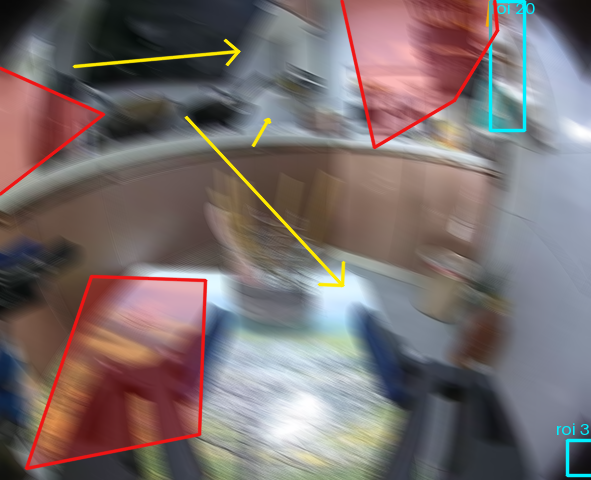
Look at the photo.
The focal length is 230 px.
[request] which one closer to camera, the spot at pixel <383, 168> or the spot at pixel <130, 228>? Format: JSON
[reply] {"value": "spot at pixel <130, 228>"}
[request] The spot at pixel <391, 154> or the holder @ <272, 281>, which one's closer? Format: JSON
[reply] {"value": "holder @ <272, 281>"}
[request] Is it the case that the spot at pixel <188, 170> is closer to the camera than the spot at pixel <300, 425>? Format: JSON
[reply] {"value": false}
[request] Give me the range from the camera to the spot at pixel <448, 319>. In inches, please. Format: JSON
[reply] {"value_in": 36.5}
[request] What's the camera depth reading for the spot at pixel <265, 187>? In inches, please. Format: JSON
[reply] {"value_in": 34.0}
